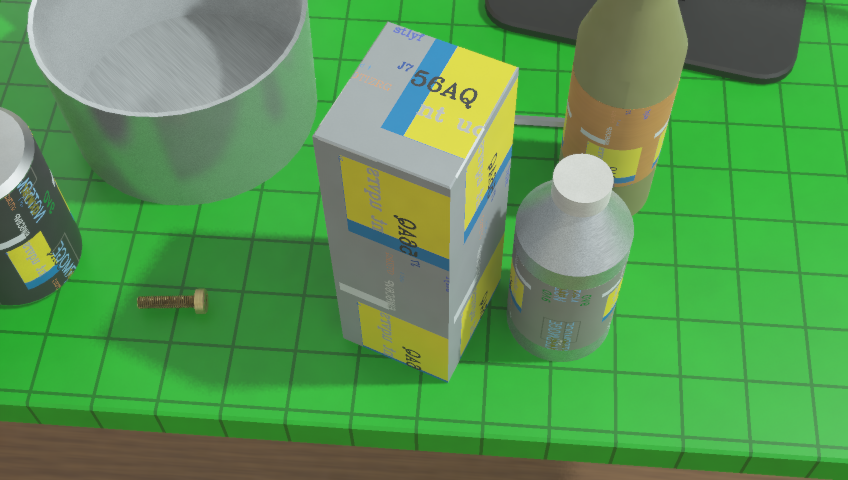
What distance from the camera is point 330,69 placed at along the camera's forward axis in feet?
2.642

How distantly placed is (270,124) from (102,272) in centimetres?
13.9

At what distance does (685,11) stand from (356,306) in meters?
0.340

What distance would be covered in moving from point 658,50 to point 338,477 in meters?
0.977

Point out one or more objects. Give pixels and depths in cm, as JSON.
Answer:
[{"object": "bottle", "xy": [568, 261], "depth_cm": 59.7}]

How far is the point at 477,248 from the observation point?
24.09 inches

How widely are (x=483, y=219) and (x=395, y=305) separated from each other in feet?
0.232

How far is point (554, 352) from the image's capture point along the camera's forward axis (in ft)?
2.214

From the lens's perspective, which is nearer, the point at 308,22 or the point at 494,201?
the point at 494,201

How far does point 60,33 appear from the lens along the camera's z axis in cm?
75.2

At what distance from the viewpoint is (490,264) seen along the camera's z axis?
66.3cm

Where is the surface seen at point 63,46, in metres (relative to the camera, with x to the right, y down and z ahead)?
(-0.235, -0.126, 0.758)

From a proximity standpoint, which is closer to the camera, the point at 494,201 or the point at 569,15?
the point at 494,201

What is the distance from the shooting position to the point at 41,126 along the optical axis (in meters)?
0.782

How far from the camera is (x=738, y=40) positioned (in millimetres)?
802

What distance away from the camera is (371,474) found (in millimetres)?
1472

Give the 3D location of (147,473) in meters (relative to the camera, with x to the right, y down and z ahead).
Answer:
(-0.351, 0.296, 1.476)

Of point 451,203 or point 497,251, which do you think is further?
point 497,251
